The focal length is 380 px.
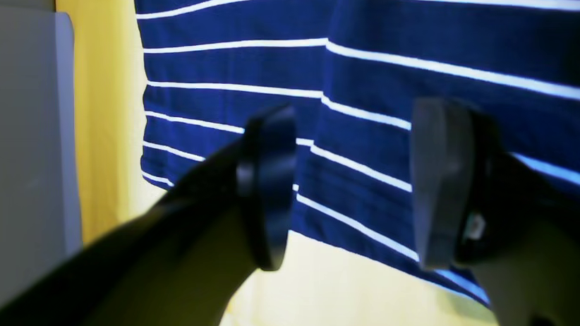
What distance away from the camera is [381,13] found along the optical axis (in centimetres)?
16.1

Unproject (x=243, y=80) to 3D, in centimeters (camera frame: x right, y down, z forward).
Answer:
(-2.8, -5.3, 25.1)

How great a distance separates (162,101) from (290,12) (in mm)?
170

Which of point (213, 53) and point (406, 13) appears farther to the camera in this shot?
point (213, 53)

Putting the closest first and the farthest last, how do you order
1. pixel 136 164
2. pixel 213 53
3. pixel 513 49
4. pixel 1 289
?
pixel 513 49 → pixel 213 53 → pixel 136 164 → pixel 1 289

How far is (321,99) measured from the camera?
0.653 ft

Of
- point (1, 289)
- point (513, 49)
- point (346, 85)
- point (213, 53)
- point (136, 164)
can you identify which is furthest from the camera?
point (1, 289)

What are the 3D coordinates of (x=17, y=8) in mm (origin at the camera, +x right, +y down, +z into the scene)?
(-323, -188, 515)

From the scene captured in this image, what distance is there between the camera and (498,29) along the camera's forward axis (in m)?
0.126

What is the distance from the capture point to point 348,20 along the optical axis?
0.173 metres

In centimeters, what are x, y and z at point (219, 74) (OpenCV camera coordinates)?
(-4.6, -6.1, 27.1)

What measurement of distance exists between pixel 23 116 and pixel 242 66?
1.362 feet

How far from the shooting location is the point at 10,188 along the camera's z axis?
550mm

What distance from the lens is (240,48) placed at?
24.9 cm

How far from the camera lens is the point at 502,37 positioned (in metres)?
0.125

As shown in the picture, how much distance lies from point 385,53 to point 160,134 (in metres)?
0.238

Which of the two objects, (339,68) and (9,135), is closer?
(339,68)

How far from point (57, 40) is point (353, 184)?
504 millimetres

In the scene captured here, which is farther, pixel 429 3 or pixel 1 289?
pixel 1 289

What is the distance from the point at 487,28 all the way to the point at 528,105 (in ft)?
0.106

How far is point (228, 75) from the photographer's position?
10.33 inches

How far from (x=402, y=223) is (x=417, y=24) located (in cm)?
8.9

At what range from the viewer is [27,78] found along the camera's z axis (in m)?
0.536
